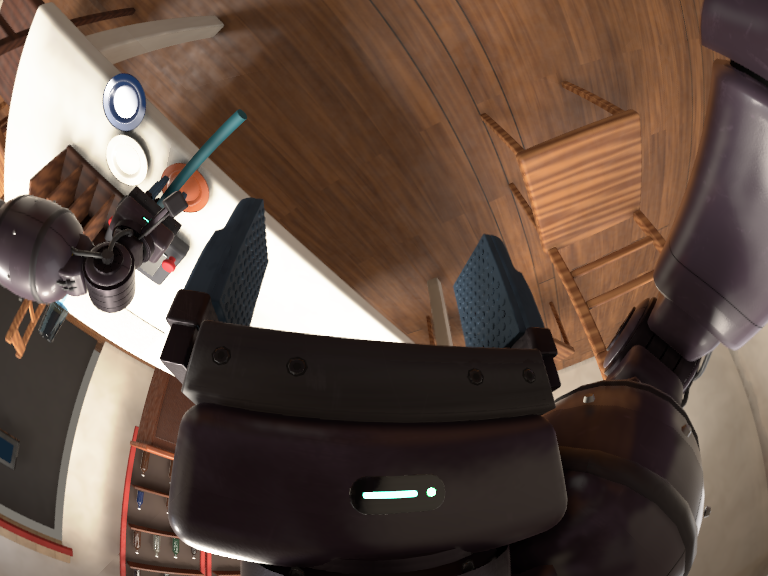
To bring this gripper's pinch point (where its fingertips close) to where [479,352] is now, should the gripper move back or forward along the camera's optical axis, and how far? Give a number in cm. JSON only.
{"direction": "back", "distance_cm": 5.6}

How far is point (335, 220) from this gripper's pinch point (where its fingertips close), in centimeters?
131.0

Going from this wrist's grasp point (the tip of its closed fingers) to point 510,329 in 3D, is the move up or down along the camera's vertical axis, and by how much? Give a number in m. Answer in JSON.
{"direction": "down", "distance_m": 0.034}

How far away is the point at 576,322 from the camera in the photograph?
2.241 meters

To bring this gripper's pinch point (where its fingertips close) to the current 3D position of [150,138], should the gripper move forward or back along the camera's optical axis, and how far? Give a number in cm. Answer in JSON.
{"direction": "forward", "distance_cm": 18.6}

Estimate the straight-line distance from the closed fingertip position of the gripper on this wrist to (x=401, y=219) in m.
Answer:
1.304

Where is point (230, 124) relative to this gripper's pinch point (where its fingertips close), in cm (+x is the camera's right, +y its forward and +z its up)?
(-18.5, 15.8, 18.4)

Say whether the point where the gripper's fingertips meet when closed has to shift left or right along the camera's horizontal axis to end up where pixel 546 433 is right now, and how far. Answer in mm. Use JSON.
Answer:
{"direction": "right", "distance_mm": 48}

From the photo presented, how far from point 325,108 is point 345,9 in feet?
1.315

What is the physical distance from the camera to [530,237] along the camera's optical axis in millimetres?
1486

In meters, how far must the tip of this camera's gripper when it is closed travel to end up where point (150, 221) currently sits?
0.317

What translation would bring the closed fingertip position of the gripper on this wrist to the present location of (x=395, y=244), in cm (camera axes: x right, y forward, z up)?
(6.6, 138.6, 20.9)

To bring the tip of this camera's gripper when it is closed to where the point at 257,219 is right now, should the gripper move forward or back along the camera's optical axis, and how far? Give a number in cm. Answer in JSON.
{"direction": "back", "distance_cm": 2.7}

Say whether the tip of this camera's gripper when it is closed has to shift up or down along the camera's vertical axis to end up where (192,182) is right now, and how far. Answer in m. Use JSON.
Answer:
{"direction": "up", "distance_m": 0.155}

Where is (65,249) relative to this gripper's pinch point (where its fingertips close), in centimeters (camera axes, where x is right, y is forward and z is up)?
(-35.2, 5.4, 2.5)

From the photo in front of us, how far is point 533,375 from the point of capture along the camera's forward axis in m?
0.072

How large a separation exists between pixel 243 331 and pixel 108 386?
161.42 inches

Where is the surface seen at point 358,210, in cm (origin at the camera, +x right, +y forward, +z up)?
(-12.0, 134.3, 36.6)

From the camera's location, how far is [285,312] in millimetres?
677

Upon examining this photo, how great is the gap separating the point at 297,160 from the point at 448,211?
2.426 feet
